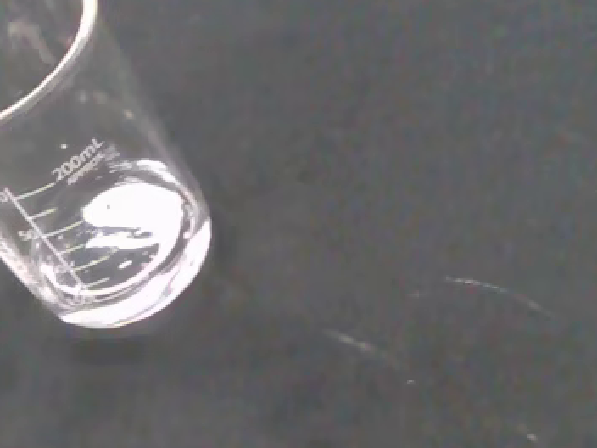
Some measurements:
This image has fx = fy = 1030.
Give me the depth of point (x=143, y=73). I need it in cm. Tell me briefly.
38.8 centimetres from the camera.

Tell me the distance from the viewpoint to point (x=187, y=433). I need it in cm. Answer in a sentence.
I'd say 29.1 centimetres.

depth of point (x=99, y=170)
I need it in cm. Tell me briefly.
About 27.9 centimetres from the camera.

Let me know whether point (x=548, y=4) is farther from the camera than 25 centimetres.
Yes.

